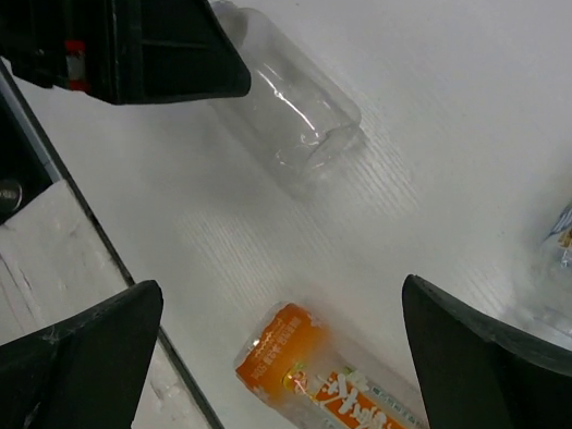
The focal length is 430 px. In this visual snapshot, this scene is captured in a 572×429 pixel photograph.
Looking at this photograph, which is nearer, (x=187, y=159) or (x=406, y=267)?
(x=406, y=267)

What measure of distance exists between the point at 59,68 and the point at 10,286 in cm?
28.5

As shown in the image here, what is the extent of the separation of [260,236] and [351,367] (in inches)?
4.80

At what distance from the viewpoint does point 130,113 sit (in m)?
0.37

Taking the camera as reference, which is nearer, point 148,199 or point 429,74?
point 429,74

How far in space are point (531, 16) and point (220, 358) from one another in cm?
34.0

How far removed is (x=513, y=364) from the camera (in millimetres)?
73

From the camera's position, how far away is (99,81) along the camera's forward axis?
7.20 inches

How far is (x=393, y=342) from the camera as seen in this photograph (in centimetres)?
30.2

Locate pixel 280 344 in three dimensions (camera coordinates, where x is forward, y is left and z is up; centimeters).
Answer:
(25.8, 0.3, -7.9)

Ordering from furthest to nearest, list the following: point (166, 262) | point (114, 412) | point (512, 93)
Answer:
point (166, 262)
point (512, 93)
point (114, 412)

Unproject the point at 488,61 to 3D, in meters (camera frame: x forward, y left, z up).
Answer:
(0.309, -0.146, 0.110)

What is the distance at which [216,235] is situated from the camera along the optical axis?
1.124ft

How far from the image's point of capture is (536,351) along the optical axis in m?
0.08

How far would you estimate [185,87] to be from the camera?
0.688 feet

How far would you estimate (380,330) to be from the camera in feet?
1.00

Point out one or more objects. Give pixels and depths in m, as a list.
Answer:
- table (469, 97): 0.309 m
- orange bottle (338, 396): 0.251 m
